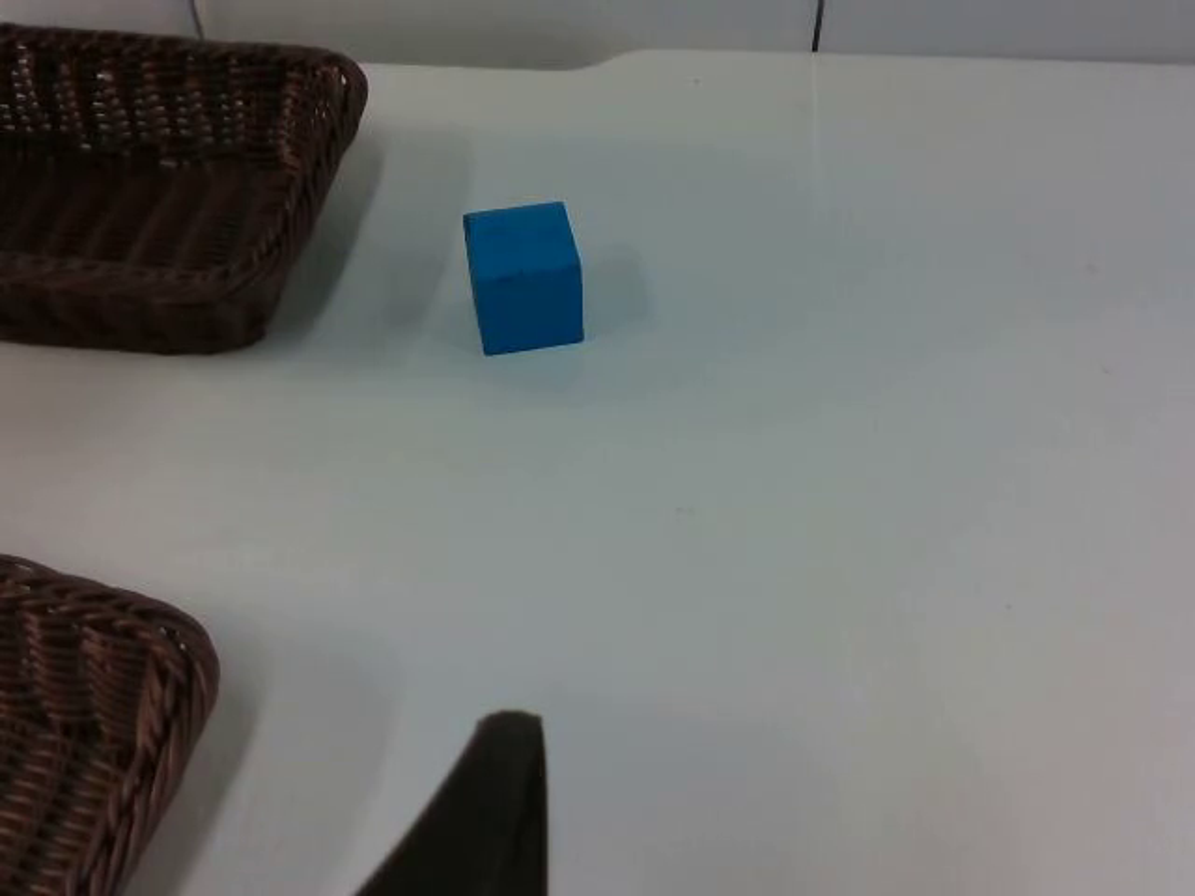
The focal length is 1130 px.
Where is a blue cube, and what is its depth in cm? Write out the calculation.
Position in the image: (525, 262)
Edges: (516, 208), (536, 347)
Size in the image = sqrt((536 - 516)^2 + (347 - 208)^2) = 140 px
Actual size ≈ 6.5 cm
Distance from the camera = focal length * actual size / size in the image = 1130 * 6.5 / 140 = 52.5 cm
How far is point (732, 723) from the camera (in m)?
0.42
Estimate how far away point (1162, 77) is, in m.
0.70
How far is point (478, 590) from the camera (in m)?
0.46
